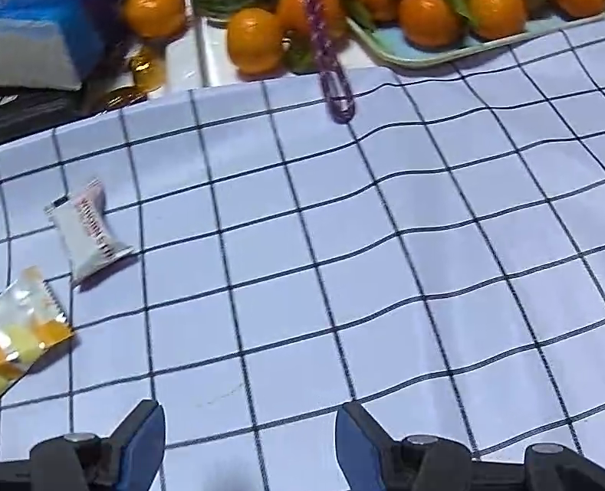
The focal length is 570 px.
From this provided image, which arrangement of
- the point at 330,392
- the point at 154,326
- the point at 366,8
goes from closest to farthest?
1. the point at 330,392
2. the point at 154,326
3. the point at 366,8

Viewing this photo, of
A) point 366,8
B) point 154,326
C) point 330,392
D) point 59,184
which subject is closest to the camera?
point 330,392

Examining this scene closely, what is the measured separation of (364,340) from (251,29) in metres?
0.21

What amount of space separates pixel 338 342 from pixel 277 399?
0.118 feet

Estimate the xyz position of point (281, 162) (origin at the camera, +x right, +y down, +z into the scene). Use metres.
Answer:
(-0.011, -0.046, 0.311)

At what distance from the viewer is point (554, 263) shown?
0.25m

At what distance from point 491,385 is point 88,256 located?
200 mm

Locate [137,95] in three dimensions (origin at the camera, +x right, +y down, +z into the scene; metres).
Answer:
(-0.106, -0.099, 0.354)

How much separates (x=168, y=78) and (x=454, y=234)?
0.718 ft

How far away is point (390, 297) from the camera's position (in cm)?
24.8

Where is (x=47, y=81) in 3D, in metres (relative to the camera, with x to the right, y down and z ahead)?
(-0.167, -0.111, 0.342)

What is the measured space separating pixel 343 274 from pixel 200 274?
0.07m

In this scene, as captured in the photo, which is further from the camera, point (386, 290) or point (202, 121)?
point (202, 121)

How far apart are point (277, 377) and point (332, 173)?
0.382ft

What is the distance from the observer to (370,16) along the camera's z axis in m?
0.36

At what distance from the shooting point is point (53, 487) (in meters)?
0.07

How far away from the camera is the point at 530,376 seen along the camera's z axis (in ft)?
0.71

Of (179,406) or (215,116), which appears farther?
(215,116)

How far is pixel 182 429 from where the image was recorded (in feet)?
0.74

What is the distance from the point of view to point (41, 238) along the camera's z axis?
0.990 feet

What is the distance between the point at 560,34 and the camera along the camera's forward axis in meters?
0.34

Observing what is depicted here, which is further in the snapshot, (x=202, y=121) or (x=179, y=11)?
(x=179, y=11)

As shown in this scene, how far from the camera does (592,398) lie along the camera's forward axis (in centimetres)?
20.6
